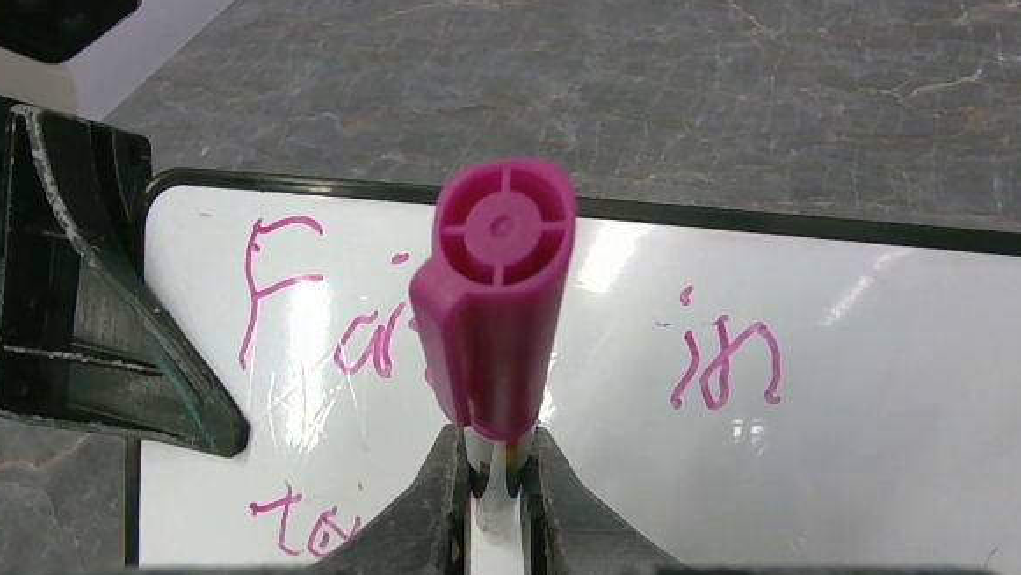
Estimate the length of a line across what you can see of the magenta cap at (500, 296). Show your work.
Physical size ~ 1.4 cm
Edges: (413, 279), (559, 309)
Size in pixels = sqrt((559 - 413)**2 + (309 - 279)**2) = 149 px
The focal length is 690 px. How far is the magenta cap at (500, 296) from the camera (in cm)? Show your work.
Depth = focal length * physical size / size in pixels = 690 * 1.4 / 149 = 6.5 cm
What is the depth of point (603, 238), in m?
0.20
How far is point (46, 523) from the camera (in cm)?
38.0
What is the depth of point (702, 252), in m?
0.19
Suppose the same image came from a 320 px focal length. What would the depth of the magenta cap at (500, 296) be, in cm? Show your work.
Depth = focal length * physical size / size in pixels = 320 * 1.4 / 149 = 3.0 cm
